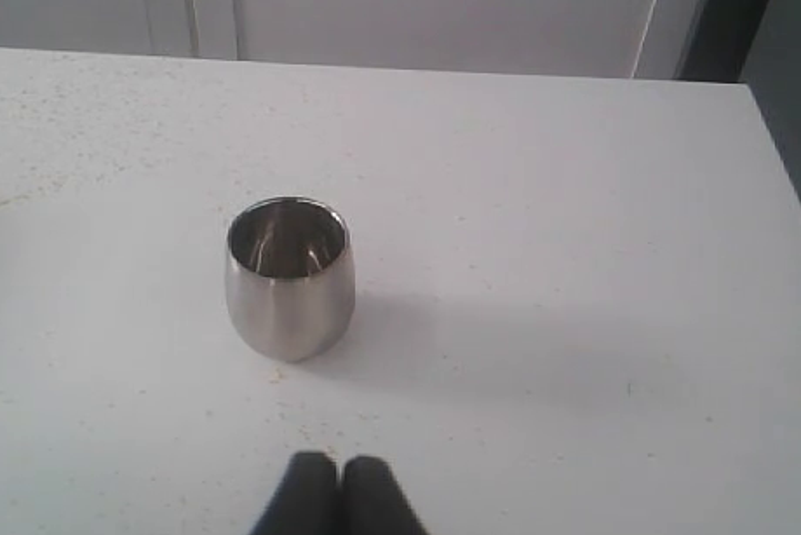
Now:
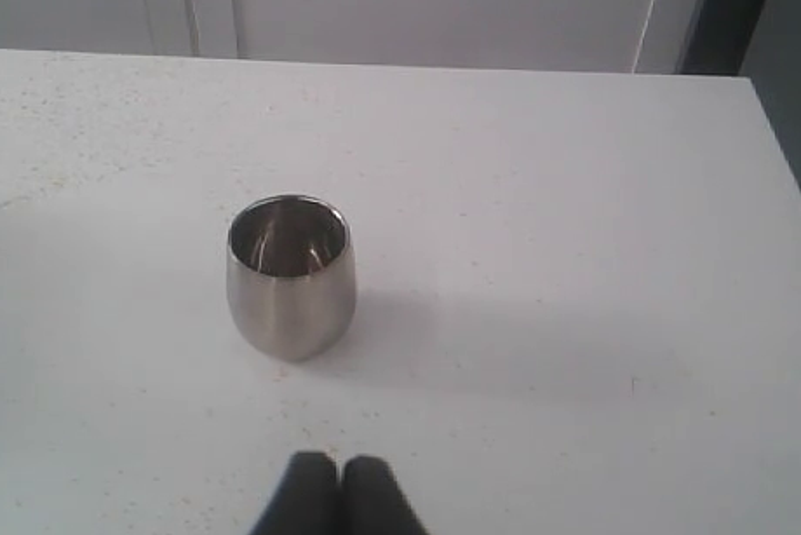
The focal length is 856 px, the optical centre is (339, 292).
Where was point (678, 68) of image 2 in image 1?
[677, 74]
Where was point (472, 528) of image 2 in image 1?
[469, 532]
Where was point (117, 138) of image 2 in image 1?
[117, 138]
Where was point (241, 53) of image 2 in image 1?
[241, 53]
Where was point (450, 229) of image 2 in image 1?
[449, 232]
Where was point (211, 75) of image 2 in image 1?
[211, 76]
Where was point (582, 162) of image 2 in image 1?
[581, 167]
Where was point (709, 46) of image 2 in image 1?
[709, 52]
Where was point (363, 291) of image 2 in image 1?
[361, 293]
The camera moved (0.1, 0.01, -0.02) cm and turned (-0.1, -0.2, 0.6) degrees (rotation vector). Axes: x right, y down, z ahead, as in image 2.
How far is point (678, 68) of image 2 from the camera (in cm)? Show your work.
Match in image 1: (677, 74)
Lens distortion: small
Corrected for the turn = (677, 74) rotated by (0.1, 0.2, -0.6) degrees = (678, 69)
Disparity in y = 69 - 68 = 1 px, too small to triangulate
Estimated depth ≈ 112.1 cm
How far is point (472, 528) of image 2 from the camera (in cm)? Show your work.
Match in image 1: (469, 532)
Lens distortion: small
Corrected for the turn = (469, 532) rotated by (0.1, 0.2, -0.6) degrees = (474, 529)
Disparity in x = 474 - 472 = 2 px, too small to triangulate
Estimated depth ≈ 42.5 cm
